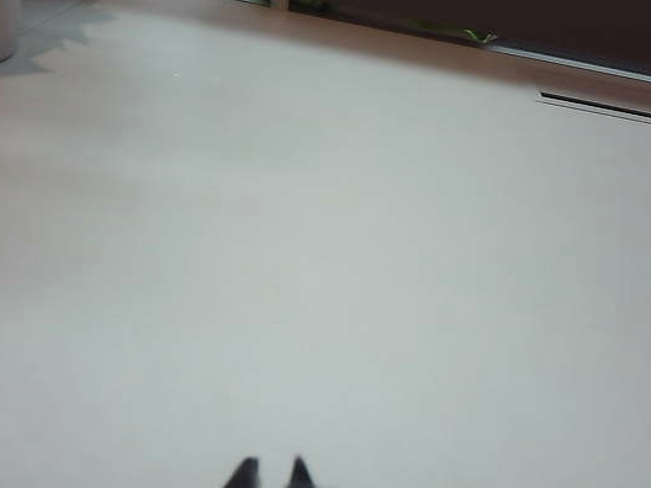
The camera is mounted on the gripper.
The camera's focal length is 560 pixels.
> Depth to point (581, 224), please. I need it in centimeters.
41 cm
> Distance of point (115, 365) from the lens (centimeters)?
25 cm
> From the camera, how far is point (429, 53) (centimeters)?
67 cm
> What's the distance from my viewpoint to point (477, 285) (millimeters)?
335 mm
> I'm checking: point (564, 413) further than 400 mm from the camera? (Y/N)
N
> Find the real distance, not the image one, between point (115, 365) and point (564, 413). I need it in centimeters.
21 cm
